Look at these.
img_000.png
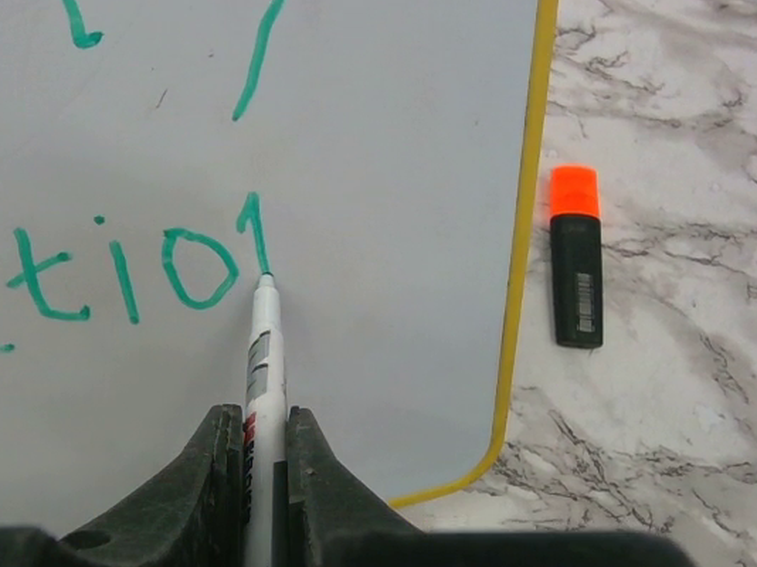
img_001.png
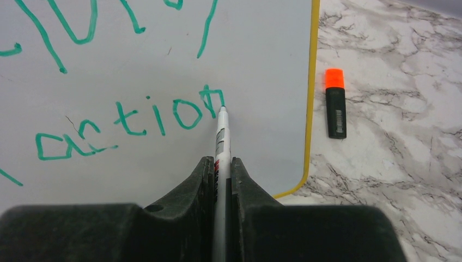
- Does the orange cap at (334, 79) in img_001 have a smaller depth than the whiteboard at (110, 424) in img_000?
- no
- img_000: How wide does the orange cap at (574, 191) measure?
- 25 mm
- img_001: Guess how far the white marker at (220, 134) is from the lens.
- 164 mm
